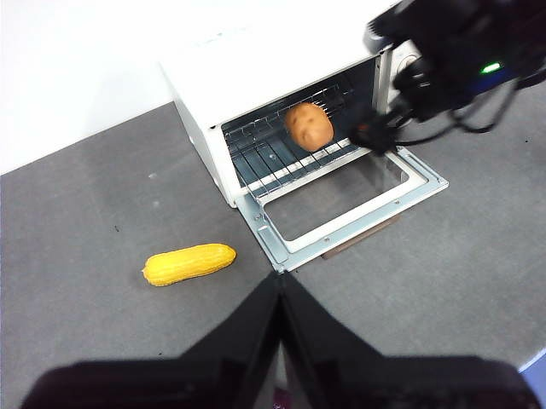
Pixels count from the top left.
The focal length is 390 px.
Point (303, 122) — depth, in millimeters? Estimated at 578mm.
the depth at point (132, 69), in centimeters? Roughly 77.7cm.
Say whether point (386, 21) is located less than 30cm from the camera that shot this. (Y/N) N
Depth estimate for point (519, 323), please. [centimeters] Approximately 49.2cm.
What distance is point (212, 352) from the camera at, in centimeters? Depth: 8.0cm.
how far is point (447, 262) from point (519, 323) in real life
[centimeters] My estimate is 11.2cm.
